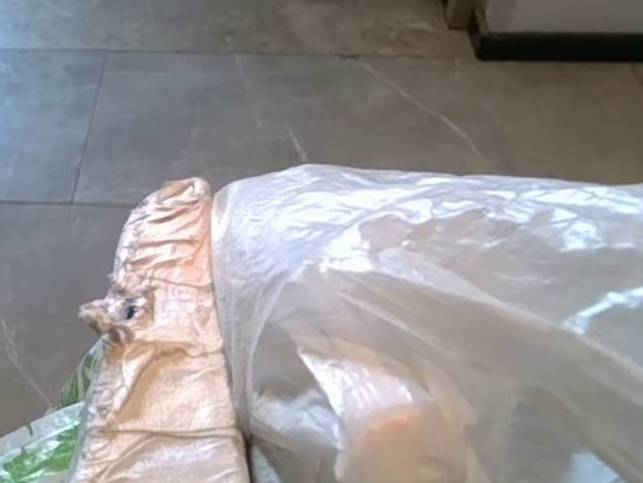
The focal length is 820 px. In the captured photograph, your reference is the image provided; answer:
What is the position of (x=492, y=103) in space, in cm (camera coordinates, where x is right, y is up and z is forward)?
(24.1, 20.2, 129.8)

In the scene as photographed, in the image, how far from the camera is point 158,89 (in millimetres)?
1246

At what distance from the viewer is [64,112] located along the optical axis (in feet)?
3.897

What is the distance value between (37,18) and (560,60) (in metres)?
0.860

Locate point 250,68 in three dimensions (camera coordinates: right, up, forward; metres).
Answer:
(-0.117, 0.273, 1.313)

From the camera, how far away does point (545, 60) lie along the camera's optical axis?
139.0cm

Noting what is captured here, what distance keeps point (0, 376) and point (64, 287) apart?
0.143m

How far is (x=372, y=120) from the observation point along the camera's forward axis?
4.071 ft

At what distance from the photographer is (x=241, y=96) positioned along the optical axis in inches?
49.37

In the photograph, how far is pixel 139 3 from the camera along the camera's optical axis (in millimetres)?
1431

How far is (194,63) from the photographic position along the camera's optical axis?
1306 mm

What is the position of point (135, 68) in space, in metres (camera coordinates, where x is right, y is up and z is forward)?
(-0.297, 0.276, 1.286)

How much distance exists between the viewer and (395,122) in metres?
1.241

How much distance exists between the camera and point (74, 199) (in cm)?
105.5
